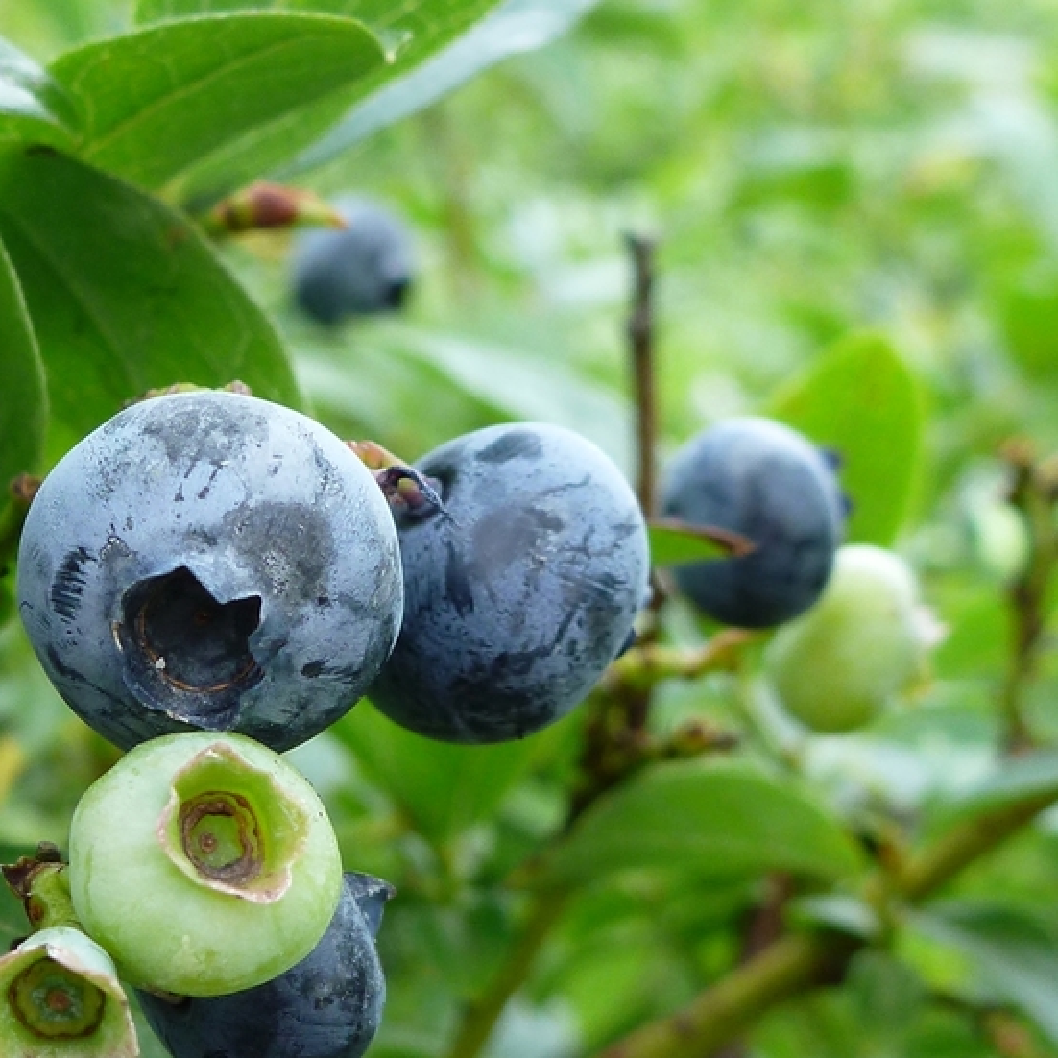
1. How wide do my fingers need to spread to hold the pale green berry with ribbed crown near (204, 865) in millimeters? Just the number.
10
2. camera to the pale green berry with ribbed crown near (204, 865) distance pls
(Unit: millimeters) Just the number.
100
